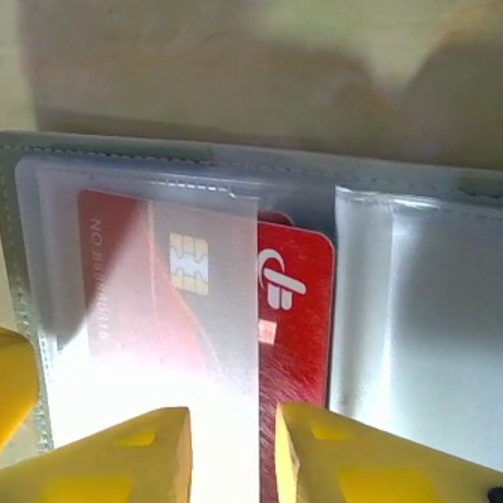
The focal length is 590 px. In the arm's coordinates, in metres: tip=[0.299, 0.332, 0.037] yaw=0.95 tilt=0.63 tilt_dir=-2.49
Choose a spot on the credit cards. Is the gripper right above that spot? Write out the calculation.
Credit cards: pixel (297, 307)
Spot straight below the gripper: (277, 392)
Gap right in the image ≈ 0.004 m
Gap up in the image ≈ 0.017 m
Image right, in the arm's axes = (cos(yaw), sin(yaw)) = (cos(0.95), sin(0.95)) = (0.582, 0.813)
Image up, in the arm's axes = (-sin(yaw), cos(yaw)) = (-0.813, 0.582)
Move = gap right × image right + gap up × image up = 0.004 × (0.582, 0.813) + 0.017 × (-0.813, 0.582) = (-0.011, 0.013) m
Goal = tip + move = (0.299, 0.332) + (-0.011, 0.013) = (0.288, 0.345) m
Distance to move = √((-0.011)² + 0.013²) = 0.017 m
Lined up (within 0.02 m)? 0.017 < 0.02, so yes
